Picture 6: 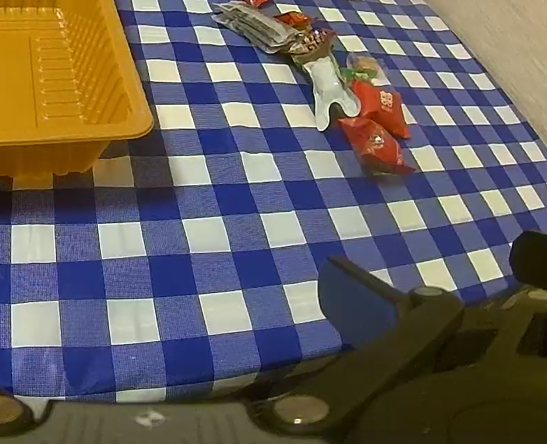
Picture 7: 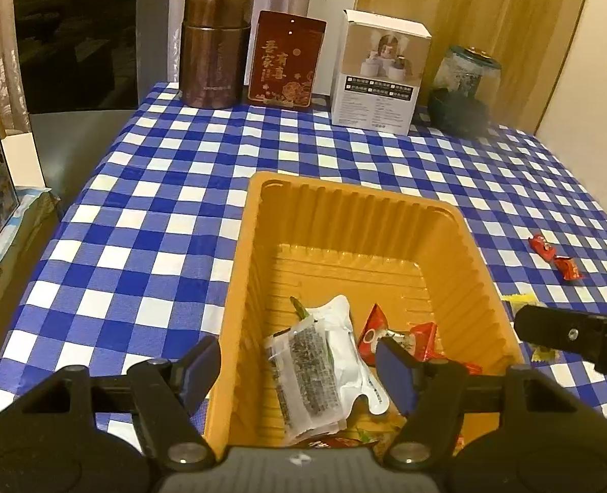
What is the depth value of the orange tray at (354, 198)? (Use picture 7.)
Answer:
360 mm
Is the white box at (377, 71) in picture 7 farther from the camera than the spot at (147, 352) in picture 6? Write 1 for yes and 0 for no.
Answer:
1
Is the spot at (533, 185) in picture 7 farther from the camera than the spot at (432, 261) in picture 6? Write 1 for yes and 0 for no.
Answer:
1
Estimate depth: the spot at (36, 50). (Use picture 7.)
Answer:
610 mm
